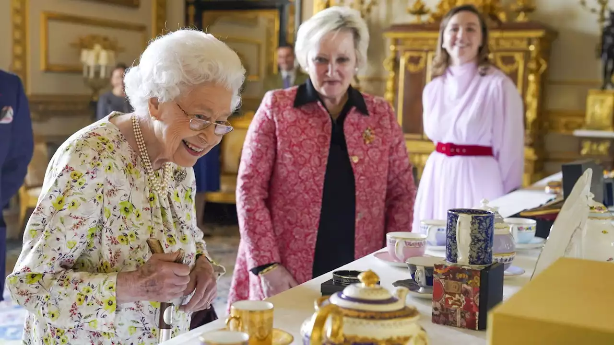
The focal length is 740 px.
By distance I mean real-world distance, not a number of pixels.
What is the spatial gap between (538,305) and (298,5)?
716cm

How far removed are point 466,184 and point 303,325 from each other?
8.27 ft

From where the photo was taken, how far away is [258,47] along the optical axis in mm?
8070

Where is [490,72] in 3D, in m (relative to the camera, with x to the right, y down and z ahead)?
(0.87, -0.47, 3.50)

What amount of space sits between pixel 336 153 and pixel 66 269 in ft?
3.47

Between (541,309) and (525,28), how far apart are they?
599cm

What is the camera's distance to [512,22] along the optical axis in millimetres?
6582

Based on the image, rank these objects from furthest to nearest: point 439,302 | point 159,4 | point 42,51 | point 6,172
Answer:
1. point 159,4
2. point 42,51
3. point 6,172
4. point 439,302

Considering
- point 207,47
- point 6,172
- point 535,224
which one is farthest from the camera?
point 6,172

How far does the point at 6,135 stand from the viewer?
3365 millimetres

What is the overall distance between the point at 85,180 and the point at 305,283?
56 cm

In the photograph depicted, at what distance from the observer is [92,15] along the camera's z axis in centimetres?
735

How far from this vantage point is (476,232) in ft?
4.67

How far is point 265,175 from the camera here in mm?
2381

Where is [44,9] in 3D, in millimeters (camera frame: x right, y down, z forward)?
(-2427, -1505, 6855)

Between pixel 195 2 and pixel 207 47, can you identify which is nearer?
pixel 207 47

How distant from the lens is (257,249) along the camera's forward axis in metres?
2.30

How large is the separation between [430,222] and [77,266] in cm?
103

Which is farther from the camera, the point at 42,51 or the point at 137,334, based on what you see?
the point at 42,51

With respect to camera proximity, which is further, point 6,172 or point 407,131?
point 407,131

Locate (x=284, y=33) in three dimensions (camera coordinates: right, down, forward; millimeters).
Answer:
(-243, -1489, 7926)

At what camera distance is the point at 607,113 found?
6469mm

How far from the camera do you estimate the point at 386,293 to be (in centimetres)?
98
